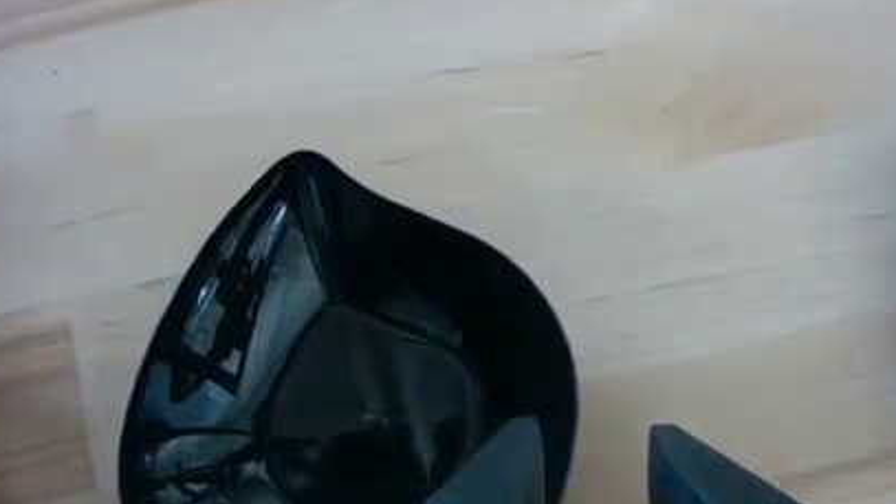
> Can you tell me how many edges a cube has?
A cube has twelve edges.
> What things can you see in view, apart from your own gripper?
A dish and a wooden surface.
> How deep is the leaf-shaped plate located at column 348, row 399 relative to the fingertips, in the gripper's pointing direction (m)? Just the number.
0.038
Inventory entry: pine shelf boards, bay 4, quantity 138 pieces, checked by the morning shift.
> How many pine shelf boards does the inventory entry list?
138 pieces
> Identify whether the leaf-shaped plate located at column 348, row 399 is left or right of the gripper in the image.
left
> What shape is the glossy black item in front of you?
It is shaped like a teardrop or leaf, rounded with one pointed end.
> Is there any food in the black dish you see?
No, it's empty.
